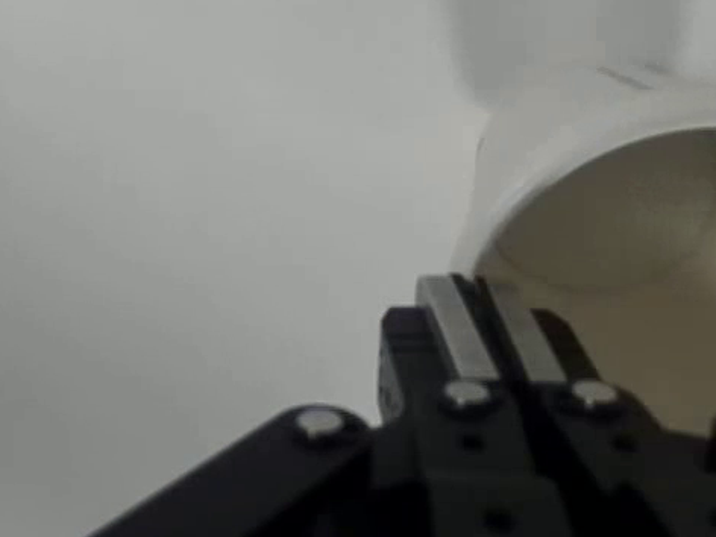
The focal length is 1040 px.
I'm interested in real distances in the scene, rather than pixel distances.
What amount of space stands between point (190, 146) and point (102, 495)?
137 millimetres

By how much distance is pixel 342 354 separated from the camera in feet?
1.029

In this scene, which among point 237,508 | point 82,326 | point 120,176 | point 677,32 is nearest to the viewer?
point 237,508

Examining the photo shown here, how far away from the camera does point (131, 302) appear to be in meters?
0.307

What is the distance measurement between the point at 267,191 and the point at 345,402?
76mm

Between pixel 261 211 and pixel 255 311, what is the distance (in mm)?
34

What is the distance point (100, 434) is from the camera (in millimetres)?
334

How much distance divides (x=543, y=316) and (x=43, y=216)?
0.578 ft

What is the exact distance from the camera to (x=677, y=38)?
0.260 meters

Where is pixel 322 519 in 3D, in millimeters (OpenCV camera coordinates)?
(-4, 27, 113)

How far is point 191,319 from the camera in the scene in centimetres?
30.9

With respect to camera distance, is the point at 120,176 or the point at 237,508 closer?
the point at 237,508

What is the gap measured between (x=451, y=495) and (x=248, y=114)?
18.6cm

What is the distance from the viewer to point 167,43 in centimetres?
26.3

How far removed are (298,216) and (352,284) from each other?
2.7 cm

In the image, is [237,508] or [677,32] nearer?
[237,508]

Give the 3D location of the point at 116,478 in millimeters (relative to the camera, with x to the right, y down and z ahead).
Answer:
(-81, 70, 345)

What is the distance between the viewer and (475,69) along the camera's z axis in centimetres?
26.5

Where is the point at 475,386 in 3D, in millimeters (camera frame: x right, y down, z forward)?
(14, 14, 128)

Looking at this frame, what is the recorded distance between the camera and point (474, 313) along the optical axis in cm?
15.8

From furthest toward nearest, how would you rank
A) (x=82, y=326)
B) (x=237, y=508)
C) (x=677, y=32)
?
(x=82, y=326)
(x=677, y=32)
(x=237, y=508)

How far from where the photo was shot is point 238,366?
318 mm
